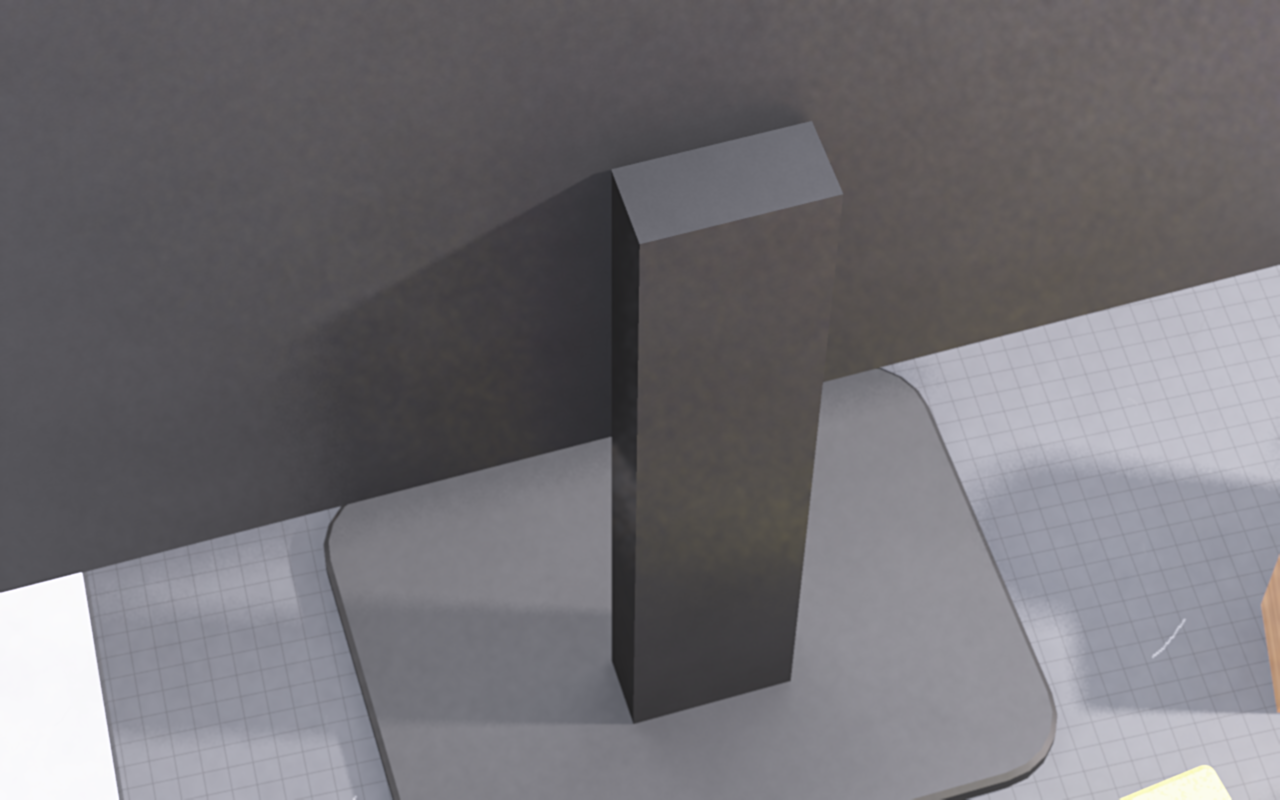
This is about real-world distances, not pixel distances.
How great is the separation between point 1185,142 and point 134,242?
0.303 meters

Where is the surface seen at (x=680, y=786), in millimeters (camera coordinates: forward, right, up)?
(979, 13, -126)

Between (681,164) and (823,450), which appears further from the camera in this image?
(823,450)

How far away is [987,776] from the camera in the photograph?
0.982 m

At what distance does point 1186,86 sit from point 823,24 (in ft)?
0.419

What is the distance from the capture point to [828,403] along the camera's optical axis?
3.481ft

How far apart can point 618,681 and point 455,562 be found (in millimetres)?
72

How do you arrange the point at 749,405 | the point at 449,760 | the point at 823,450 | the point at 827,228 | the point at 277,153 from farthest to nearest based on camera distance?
the point at 823,450 → the point at 449,760 → the point at 749,405 → the point at 827,228 → the point at 277,153

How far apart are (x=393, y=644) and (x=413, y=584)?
24 millimetres

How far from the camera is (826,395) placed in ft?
3.487

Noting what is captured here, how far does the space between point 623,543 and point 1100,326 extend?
0.257 metres

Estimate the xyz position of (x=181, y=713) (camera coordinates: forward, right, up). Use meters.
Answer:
(1.004, -0.153, -0.105)

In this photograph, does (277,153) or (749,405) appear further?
(749,405)

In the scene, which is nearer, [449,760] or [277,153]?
[277,153]

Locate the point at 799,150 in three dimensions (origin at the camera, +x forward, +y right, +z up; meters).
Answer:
(0.782, 0.042, 0.065)

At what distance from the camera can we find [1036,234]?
2.851 feet

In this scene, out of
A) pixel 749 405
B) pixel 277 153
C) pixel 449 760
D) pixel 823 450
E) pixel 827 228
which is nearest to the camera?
pixel 277 153

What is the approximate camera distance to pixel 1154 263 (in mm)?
903

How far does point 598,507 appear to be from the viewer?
1037 mm

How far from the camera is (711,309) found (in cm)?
80.0

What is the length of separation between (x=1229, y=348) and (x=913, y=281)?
256 mm

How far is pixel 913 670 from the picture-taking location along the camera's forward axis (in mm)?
1003

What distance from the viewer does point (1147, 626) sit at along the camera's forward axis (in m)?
1.025
